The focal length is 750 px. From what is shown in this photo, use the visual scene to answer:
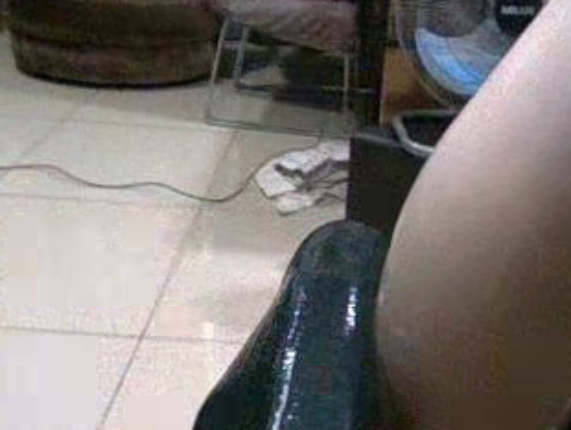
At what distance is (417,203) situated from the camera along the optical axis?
7.0 centimetres

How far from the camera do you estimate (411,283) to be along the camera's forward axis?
0.212ft

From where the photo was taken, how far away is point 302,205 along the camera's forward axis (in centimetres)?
180.8

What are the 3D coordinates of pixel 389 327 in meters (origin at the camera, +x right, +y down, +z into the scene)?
(0.009, 0.010, 0.067)

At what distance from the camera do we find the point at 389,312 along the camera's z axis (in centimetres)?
6.7

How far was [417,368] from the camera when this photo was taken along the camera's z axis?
2.55 inches

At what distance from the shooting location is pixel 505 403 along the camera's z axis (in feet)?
0.201

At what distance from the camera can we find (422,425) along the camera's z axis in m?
0.066

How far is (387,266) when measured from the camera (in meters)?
0.072

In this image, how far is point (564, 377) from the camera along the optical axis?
0.060 metres
